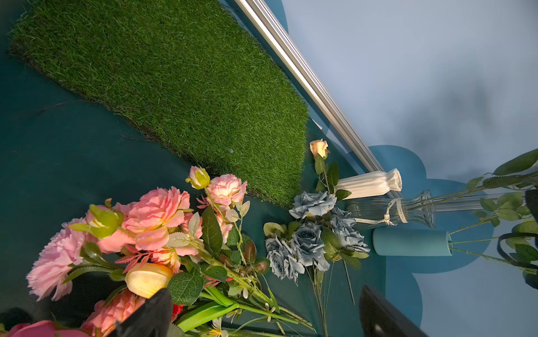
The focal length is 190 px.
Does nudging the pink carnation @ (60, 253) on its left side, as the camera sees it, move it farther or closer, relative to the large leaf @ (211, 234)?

Closer

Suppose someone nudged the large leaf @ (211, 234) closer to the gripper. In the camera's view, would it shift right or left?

Right

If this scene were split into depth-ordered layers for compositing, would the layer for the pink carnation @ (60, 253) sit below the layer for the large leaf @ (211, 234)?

No

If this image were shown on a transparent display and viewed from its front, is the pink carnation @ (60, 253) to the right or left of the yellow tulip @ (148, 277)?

Left

